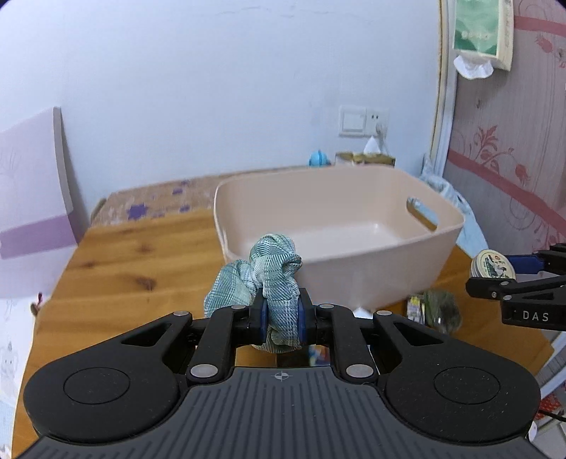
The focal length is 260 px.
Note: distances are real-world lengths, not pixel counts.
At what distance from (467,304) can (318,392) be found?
14.40 inches

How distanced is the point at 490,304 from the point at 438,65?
807 millimetres

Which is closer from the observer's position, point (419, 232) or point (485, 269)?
point (485, 269)

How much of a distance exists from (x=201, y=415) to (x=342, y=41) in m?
0.80

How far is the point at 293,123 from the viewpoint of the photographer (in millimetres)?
681

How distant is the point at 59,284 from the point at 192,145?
47.3cm

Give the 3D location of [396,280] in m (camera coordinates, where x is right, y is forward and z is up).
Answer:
(0.126, 0.270, -0.054)

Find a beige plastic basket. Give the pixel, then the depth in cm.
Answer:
(354, 268), 23.4 cm

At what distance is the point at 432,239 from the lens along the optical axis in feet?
0.81

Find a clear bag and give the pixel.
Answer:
(439, 309)

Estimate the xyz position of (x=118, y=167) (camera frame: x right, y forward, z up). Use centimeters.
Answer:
(-45.2, 61.1, 17.8)

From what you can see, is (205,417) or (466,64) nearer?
(205,417)

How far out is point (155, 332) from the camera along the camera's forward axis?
82mm

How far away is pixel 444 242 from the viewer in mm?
260

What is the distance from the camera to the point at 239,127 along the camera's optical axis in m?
0.65

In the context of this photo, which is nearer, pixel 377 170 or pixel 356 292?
pixel 356 292

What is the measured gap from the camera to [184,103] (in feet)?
1.90

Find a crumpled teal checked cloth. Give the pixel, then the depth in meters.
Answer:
(265, 275), 0.135 meters

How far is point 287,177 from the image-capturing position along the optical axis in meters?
0.39

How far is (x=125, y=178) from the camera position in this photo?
2.086ft
